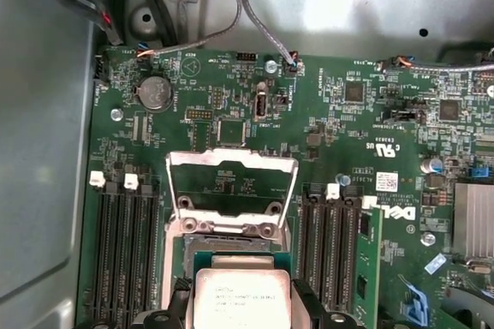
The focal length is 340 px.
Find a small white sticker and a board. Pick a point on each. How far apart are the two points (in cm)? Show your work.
Small white sticker: pixel (386, 180), depth: about 20.6 cm
Board: pixel (366, 125), depth: about 20.8 cm
Offset in the image plane: about 3.6 cm
Depth offset = 20.8 - 20.6 = 0.2 cm
Total distance = sqrt(offset in the image plane^2 + depth offset^2) = sqrt(3.6^2 + 0.2^2) = 3.6 cm
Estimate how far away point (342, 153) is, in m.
0.208
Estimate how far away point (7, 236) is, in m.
0.144
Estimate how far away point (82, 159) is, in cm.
21.0
